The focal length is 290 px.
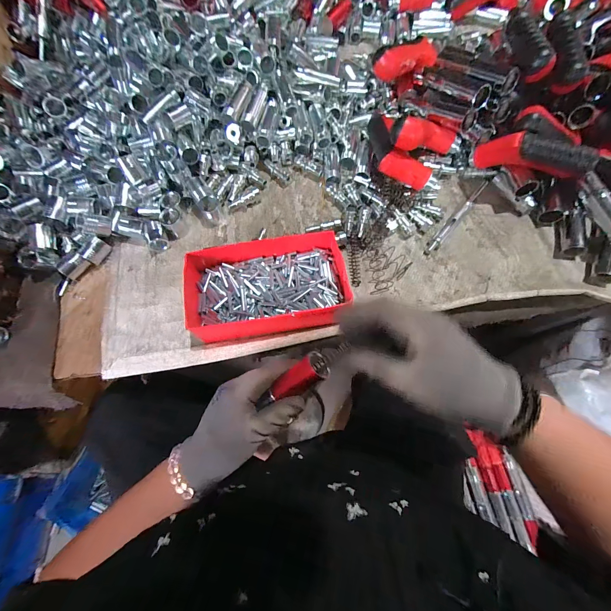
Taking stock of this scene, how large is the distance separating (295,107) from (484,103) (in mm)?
267

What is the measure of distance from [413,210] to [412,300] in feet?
0.448

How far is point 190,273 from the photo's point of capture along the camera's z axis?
1.158 ft

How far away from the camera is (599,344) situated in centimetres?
59.9

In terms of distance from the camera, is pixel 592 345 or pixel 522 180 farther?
pixel 592 345

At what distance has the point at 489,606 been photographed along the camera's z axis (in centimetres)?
17.8

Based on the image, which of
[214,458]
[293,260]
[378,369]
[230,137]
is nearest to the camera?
[378,369]

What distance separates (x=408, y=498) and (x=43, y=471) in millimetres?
998

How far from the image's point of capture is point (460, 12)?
0.573m

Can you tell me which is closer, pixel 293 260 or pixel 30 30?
pixel 293 260

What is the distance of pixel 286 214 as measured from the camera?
1.451ft

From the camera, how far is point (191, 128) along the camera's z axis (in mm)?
440

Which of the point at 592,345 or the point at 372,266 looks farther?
the point at 592,345

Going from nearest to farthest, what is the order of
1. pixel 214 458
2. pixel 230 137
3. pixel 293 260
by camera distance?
pixel 214 458 → pixel 293 260 → pixel 230 137

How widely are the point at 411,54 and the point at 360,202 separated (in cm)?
24.3

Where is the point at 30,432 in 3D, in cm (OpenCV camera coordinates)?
(-86.9, 40.2, 91.7)

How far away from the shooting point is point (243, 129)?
17.24 inches

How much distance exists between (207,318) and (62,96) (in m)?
0.464

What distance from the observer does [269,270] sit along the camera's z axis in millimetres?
384

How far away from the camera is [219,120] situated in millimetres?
452

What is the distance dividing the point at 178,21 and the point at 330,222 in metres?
0.412

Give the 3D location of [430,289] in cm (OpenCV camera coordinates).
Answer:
(16.7, -2.1, 38.7)

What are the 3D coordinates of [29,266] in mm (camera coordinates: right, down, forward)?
(-364, -51, 382)
